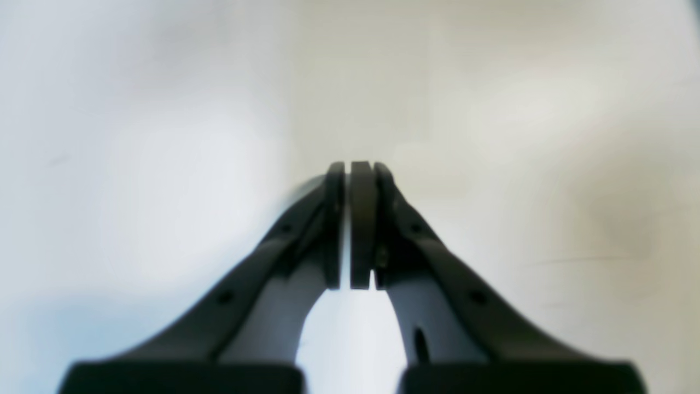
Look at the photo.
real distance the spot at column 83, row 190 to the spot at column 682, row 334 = 0.27 m
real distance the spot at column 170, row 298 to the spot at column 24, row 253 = 0.07 m
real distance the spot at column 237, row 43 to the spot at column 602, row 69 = 0.15 m
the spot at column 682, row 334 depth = 0.12 m
